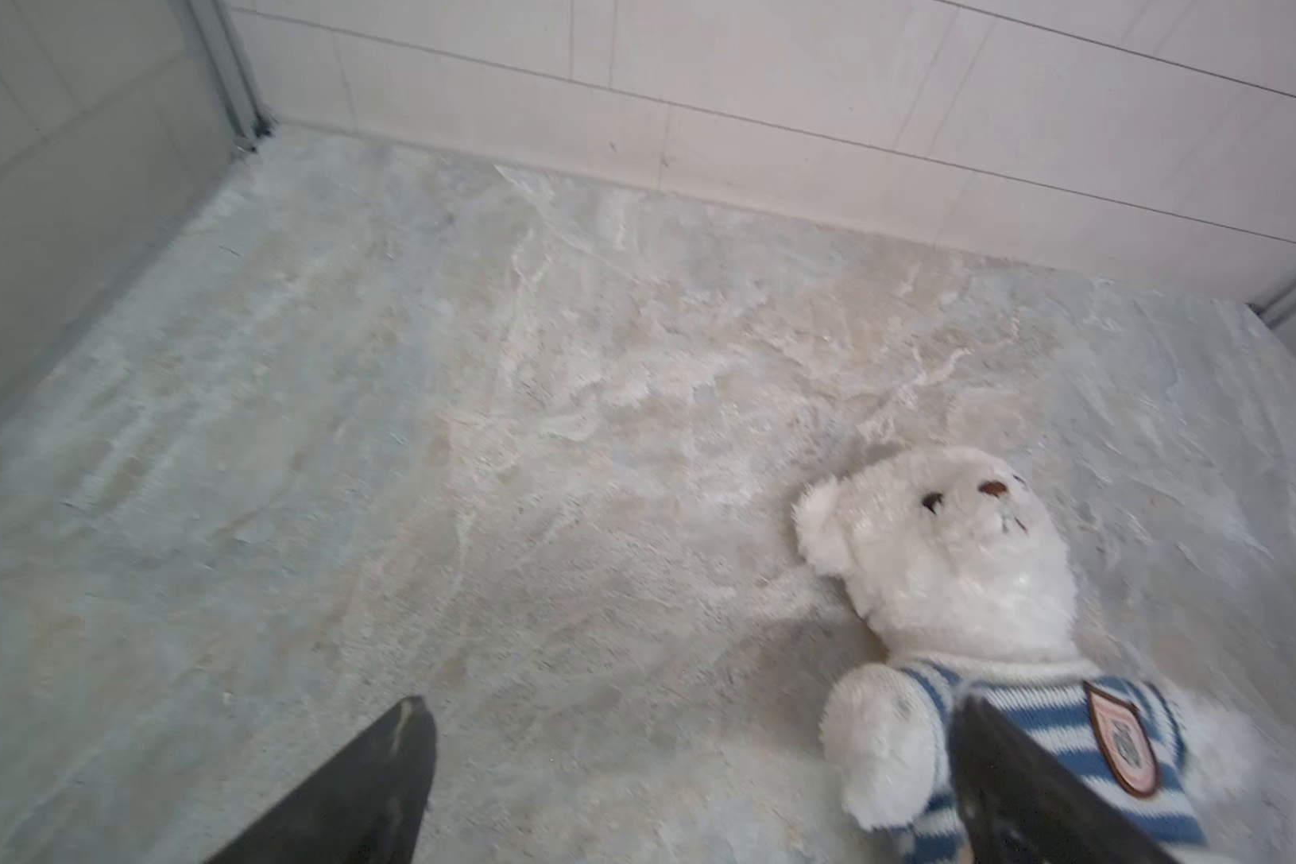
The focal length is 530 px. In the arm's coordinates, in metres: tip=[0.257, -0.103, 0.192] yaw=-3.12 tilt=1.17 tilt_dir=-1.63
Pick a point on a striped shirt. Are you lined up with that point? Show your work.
Striped shirt: at (1041, 707)
Where the gripper would land if lowered straight down: (598, 830)
Gap right in the picture ≈ 0.171 m
Gap up in the picture ≈ 0.032 m
Picture right, in the arm's axes = (cos(yaw), sin(yaw)) = (cos(-3.12), sin(-3.12)) = (-1.000, -0.022)
Picture up, in the arm's axes = (-sin(yaw), cos(yaw)) = (0.022, -1.000)
Move = gap right × picture right + gap up × picture up = 0.171 × (-1.000, -0.022) + 0.032 × (0.022, -1.000) = (-0.170, -0.036) m
Goal = tip + move = (0.257, -0.103) + (-0.170, -0.036) = (0.087, -0.139) m
Length of the move = √((-0.170)² + (-0.036)²) = 0.174 m
Lined up (within 0.02 m)? 0.174 ≥ 0.02, so no
